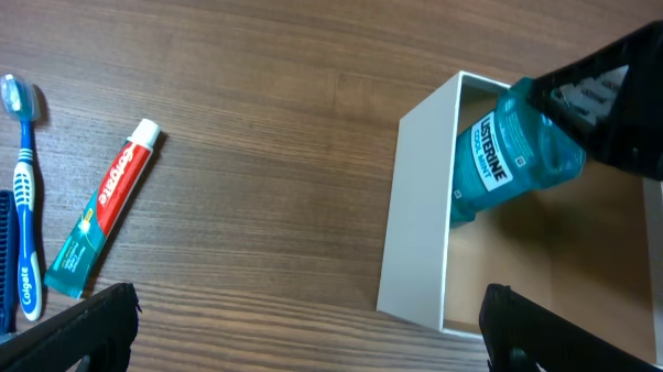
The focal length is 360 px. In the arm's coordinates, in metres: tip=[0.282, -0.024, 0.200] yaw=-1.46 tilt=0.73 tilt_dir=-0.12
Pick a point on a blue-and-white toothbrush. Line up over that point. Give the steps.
Blue-and-white toothbrush: pixel (24, 196)
Going straight down, the gripper lands at: (257, 277)
Gap right in the image ≈ -0.178 m
Gap up in the image ≈ 0.059 m
Image right, in the arm's axes = (cos(yaw), sin(yaw)) = (cos(-1.46), sin(-1.46)) = (0.111, -0.994)
Image up, in the arm's axes = (-sin(yaw), cos(yaw)) = (0.994, 0.111)
Move = gap right * image right + gap up * image up = -0.178 * (0.111, -0.994) + 0.059 * (0.994, 0.111) = (0.039, 0.183) m
Target = tip + move = (0.282, -0.024) + (0.039, 0.183) = (0.321, 0.159) m
Length of the move = sqrt(0.039^2 + 0.183^2) = 0.187 m
Lined up before the move (within 0.02 m)? 0.187 >= 0.02, so no
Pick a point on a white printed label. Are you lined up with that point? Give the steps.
White printed label: pixel (491, 156)
Going straight down, the gripper lands at: (257, 277)
Gap right in the image ≈ 0.149 m
Gap up in the image ≈ 0.083 m
Image right, in the arm's axes = (cos(yaw), sin(yaw)) = (cos(-1.46), sin(-1.46)) = (0.111, -0.994)
Image up, in the arm's axes = (-sin(yaw), cos(yaw)) = (0.994, 0.111)
Move = gap right * image right + gap up * image up = 0.149 * (0.111, -0.994) + 0.083 * (0.994, 0.111) = (0.099, -0.139) m
Target = tip + move = (0.282, -0.024) + (0.099, -0.139) = (0.381, -0.163) m
Length of the move = sqrt(0.099^2 + (-0.139)^2) = 0.171 m
Lined up (within 0.02 m)? 0.171 >= 0.02, so no
